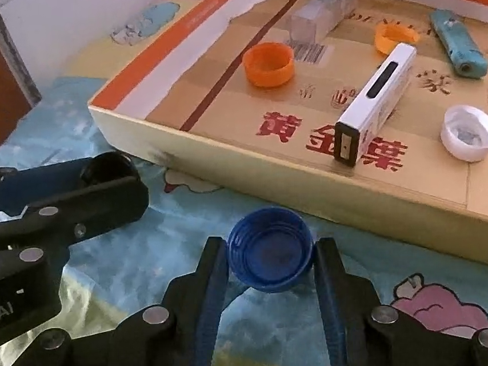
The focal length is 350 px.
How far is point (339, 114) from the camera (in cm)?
18.8
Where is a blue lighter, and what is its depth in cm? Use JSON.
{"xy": [468, 62], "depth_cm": 19.4}
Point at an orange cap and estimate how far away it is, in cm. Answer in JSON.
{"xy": [268, 62], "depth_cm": 21.2}
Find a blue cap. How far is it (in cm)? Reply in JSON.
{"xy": [268, 245], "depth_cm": 12.4}
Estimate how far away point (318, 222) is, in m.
0.146
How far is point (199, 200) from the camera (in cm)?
15.9
